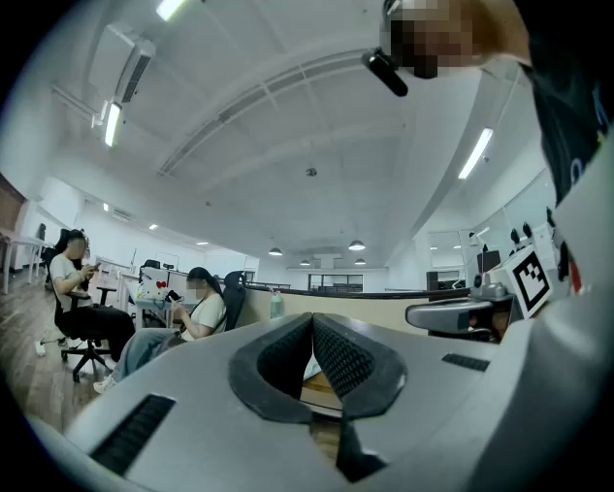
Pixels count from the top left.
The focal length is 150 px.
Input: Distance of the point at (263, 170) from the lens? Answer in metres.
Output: 3.064 metres.
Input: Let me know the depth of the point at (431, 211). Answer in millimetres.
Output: Close to 1898 millimetres.
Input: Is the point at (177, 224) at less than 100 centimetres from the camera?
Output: No
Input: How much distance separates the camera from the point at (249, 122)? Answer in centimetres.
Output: It's roughly 198.8 centimetres from the lens.
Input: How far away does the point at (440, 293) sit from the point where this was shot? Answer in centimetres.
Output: The camera is 76.9 centimetres from the point at (440, 293).
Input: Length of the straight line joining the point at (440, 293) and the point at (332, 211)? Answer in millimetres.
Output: Approximately 3836 millimetres.
